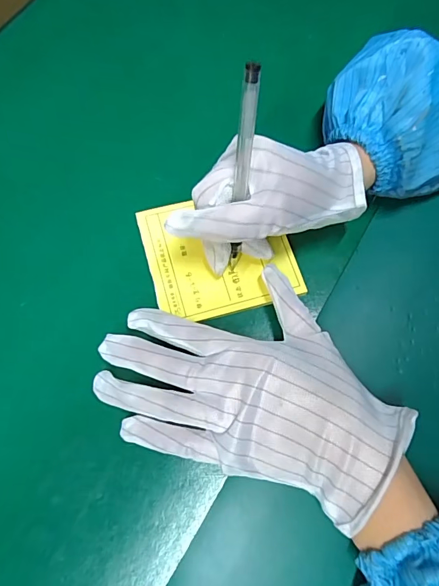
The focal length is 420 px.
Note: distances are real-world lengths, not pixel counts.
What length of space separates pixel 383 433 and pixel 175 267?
17.5 centimetres

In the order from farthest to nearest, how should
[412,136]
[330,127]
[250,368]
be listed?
[330,127], [412,136], [250,368]

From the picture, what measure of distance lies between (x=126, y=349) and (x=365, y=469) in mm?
159

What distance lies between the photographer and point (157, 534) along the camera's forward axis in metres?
0.25

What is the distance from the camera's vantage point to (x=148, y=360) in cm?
26.6

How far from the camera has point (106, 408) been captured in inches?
10.81

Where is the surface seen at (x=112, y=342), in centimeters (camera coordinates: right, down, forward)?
(-7.1, 3.3, 27.9)

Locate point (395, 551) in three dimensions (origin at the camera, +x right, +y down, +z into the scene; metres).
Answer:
(0.088, 0.129, 0.208)

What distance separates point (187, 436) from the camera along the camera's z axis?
0.26 meters

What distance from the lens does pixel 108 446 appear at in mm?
267

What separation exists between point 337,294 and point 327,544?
16.1 cm

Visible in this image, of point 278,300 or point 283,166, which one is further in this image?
point 278,300

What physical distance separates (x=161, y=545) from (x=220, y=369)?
4.30 inches

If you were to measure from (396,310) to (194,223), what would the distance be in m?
0.16

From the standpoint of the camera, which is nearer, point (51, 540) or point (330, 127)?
point (51, 540)

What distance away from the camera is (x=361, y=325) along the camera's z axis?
0.30 metres

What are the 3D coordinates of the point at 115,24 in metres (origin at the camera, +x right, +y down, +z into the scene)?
(-0.113, -0.293, 0.455)

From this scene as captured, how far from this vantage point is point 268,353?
0.25 meters

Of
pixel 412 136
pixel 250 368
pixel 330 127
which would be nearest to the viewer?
pixel 250 368

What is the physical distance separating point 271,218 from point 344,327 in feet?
0.33

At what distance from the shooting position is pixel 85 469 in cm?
26.2

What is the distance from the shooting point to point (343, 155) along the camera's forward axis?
293 millimetres
